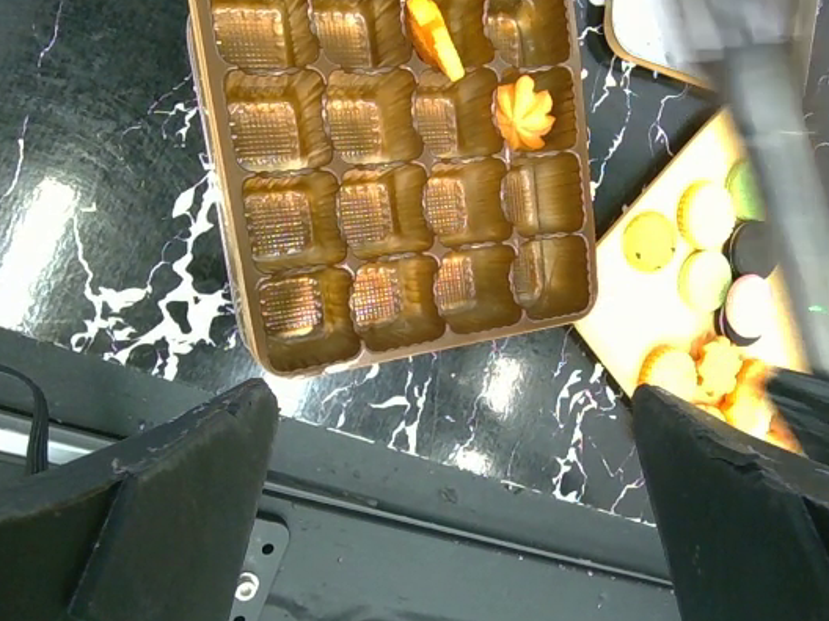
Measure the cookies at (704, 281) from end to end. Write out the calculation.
Physical size ≈ 4.4 cm
Endpoints: (704, 251), (704, 314)
Size in pixels = 314 - 251 = 63 px
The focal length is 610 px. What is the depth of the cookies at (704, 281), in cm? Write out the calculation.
Depth = focal length × physical size / size in pixels = 610 × 4.4 / 63 = 42.6 cm
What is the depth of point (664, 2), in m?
0.401
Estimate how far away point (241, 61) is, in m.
0.286
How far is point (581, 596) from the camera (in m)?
0.425
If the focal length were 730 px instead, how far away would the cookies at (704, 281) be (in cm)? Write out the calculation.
Depth = focal length × physical size / size in pixels = 730 × 4.4 / 63 = 51.0 cm
